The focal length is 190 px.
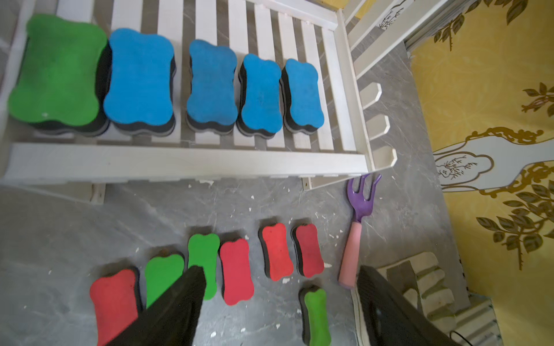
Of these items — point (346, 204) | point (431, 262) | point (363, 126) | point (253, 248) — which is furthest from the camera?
point (431, 262)

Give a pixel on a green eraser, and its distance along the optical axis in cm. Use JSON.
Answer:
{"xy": [56, 72], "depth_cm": 11.7}

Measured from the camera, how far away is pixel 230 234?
0.913 ft

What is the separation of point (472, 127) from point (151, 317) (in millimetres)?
747

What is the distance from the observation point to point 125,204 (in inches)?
9.37

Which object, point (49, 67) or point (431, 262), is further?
point (431, 262)

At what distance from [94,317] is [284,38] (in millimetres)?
355

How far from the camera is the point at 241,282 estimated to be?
0.823 feet

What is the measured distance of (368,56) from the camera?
221mm

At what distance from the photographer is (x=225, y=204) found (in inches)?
11.26

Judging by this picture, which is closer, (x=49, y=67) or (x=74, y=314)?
(x=49, y=67)

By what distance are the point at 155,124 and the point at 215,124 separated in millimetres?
40

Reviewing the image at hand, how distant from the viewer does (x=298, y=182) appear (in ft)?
1.131

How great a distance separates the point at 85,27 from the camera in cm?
12.9

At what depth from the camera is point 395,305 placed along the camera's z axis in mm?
68

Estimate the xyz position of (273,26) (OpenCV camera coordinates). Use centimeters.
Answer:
(-0.5, -17.0, 24.7)

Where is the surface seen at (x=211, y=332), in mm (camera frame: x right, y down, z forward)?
(-84, 193, 242)

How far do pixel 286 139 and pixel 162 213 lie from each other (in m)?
0.187
